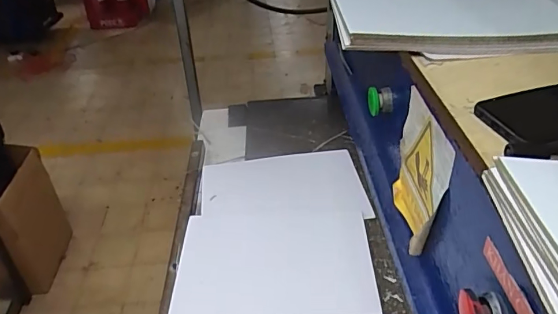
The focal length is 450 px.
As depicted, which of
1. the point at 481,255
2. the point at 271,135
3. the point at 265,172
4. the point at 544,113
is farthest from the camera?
the point at 271,135

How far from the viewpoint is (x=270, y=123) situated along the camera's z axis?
105.6 cm

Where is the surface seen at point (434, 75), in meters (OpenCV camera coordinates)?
(0.185, -0.098, 0.533)

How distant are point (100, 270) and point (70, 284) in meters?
0.138

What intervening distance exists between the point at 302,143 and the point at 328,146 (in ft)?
0.196

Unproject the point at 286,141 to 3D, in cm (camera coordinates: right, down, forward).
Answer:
(1.6, -3.4, 96.9)

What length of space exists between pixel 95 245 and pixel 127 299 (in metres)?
0.351

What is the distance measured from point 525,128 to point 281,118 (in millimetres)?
686

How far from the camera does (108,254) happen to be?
1.995m

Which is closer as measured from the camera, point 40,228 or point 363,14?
point 363,14

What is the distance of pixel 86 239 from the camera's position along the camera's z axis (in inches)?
80.98

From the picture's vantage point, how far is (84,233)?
2.080 metres

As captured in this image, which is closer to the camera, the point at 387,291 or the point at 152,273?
the point at 387,291

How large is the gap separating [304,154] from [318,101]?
21.3 cm

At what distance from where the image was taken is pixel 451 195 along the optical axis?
426 mm

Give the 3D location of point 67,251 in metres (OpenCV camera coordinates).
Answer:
(-0.955, 0.428, 2.026)

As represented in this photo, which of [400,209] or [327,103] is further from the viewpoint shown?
[327,103]

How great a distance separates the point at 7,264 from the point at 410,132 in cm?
167.8

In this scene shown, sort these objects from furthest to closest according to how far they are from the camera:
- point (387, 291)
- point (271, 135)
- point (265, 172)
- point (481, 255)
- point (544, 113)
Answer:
1. point (271, 135)
2. point (265, 172)
3. point (387, 291)
4. point (544, 113)
5. point (481, 255)

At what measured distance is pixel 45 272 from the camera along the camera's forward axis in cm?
188.1

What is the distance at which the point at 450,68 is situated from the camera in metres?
0.535

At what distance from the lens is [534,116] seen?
43.1 cm

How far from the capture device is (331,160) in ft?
2.971
